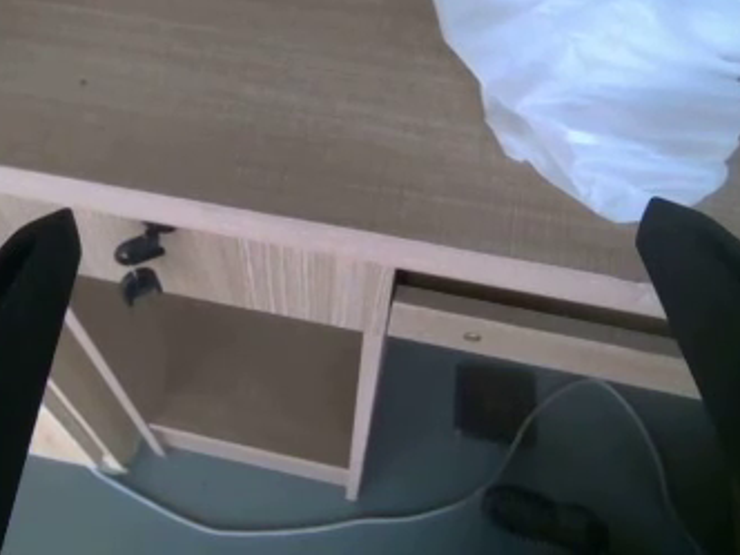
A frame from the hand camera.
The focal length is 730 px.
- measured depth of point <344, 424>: 0.926m
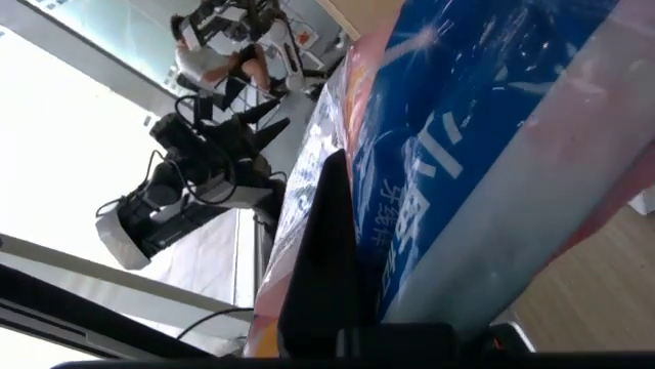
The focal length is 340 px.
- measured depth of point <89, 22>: 2.611m
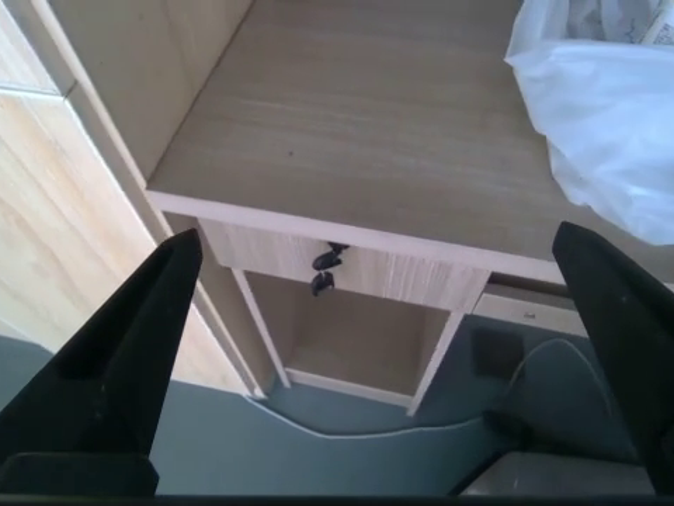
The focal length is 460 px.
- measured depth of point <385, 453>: 0.941m
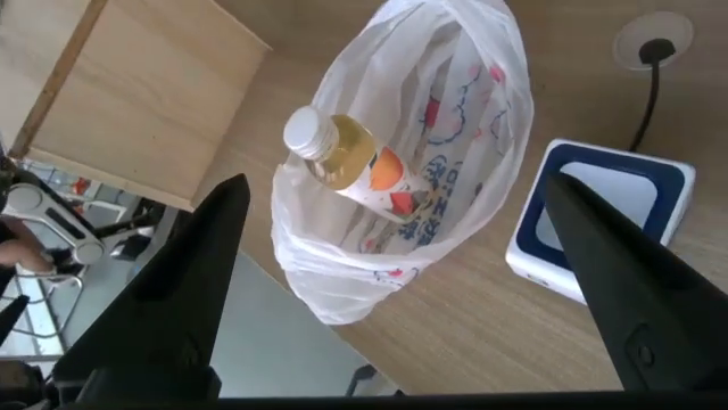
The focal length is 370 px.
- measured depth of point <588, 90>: 0.359m
